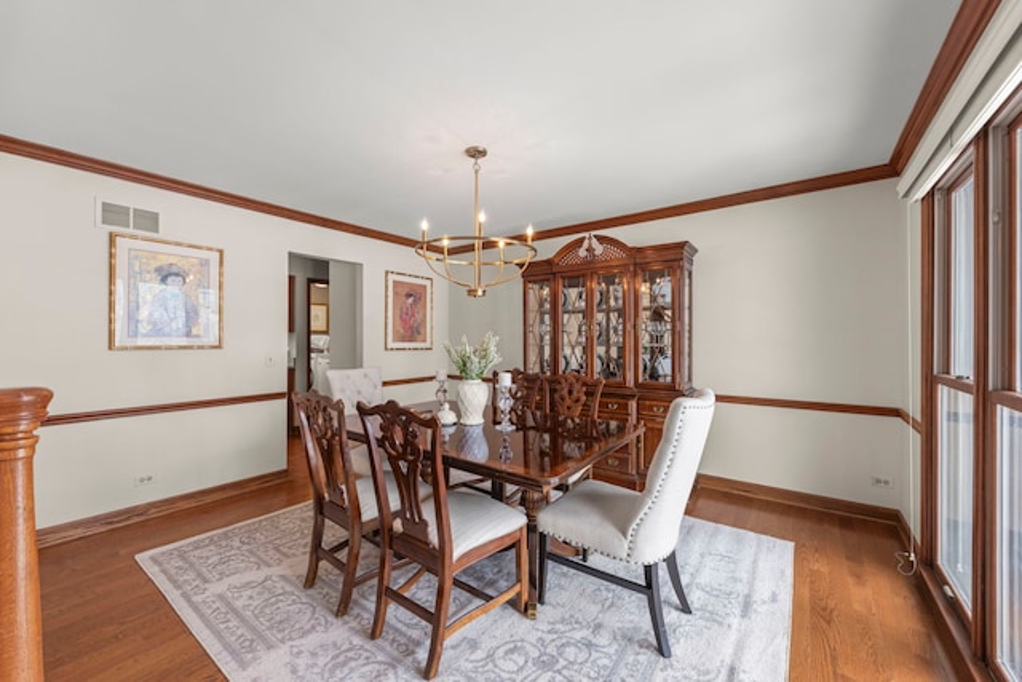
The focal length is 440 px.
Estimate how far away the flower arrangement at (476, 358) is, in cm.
264.1
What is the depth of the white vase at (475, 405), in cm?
265.0
